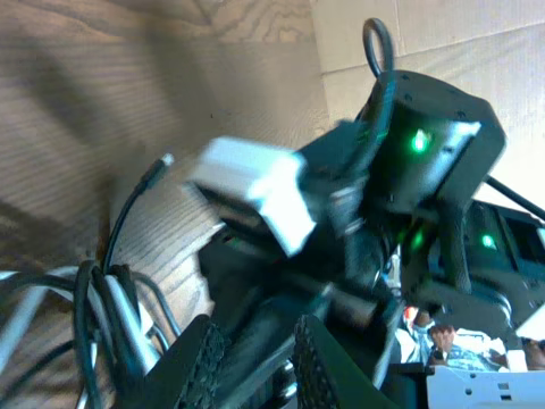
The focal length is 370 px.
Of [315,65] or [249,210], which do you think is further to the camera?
[315,65]

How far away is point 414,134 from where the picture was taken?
0.578 feet

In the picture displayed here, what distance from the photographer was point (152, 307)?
0.810ft

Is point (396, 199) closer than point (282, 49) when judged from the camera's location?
Yes

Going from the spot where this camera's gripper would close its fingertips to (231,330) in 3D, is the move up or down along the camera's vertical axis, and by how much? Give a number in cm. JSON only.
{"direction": "down", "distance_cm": 1.9}

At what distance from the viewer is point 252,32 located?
474 mm

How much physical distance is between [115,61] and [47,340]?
6.73 inches

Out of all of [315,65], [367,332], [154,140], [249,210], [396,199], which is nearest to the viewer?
[249,210]

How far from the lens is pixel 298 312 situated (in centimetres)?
15.6

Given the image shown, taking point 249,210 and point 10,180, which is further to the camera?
point 10,180

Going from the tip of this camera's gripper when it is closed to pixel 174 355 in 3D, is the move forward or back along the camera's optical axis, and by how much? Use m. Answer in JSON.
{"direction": "back", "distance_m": 0.024}

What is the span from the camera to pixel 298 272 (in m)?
0.173

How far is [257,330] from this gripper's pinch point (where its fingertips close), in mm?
61

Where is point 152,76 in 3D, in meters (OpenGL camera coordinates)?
(-0.090, 0.095, -0.271)

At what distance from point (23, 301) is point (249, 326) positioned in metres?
0.106

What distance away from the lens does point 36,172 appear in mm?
177

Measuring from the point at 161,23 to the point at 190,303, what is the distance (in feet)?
0.735

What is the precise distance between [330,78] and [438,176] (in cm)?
69.2

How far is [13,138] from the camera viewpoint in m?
0.167

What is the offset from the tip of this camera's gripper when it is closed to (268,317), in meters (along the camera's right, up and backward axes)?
(0.003, -0.014, -0.062)

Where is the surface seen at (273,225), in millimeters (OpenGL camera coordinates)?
(0, -8, -135)

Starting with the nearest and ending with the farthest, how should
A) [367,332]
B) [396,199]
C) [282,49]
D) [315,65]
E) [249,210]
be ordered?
[249,210], [367,332], [396,199], [282,49], [315,65]

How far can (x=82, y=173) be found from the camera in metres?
0.203

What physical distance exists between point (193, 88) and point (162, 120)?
0.062 meters

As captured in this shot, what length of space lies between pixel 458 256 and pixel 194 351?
17.1cm

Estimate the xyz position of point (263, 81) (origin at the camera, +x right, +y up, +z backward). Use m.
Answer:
(-0.012, 0.166, -0.496)

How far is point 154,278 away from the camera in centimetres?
25.2
